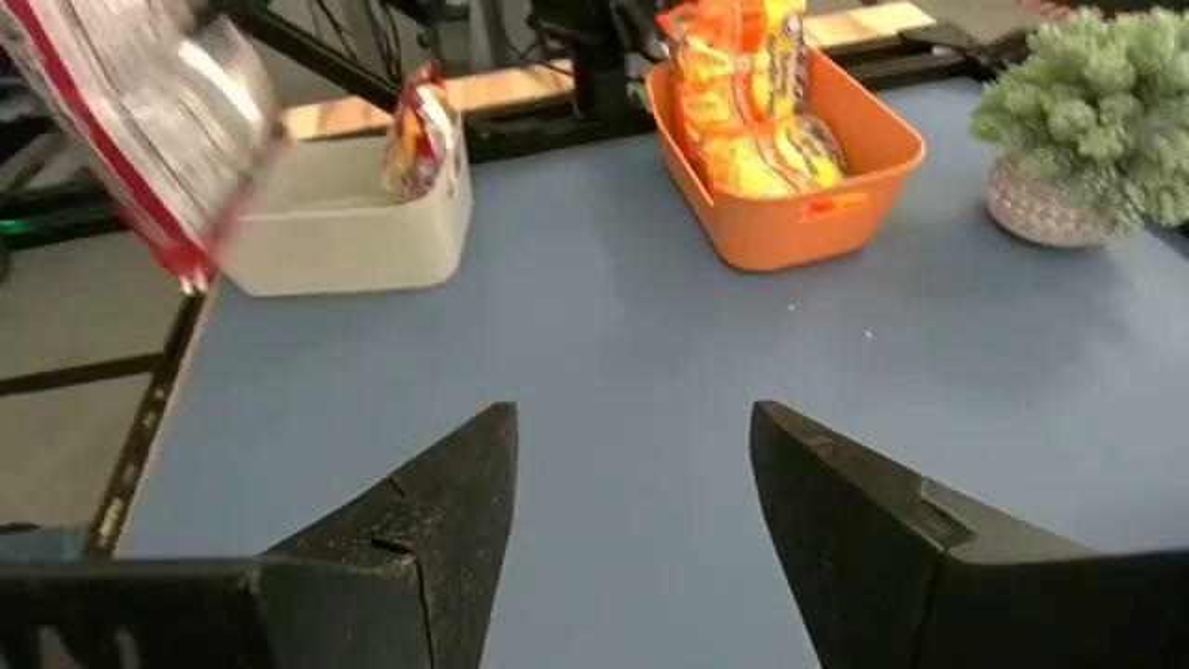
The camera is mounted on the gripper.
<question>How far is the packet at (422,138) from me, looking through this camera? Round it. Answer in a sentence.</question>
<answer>In this image, the depth of the packet at (422,138) is roughly 41 centimeters.</answer>
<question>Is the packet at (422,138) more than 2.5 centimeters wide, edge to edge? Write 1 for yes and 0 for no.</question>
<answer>1</answer>
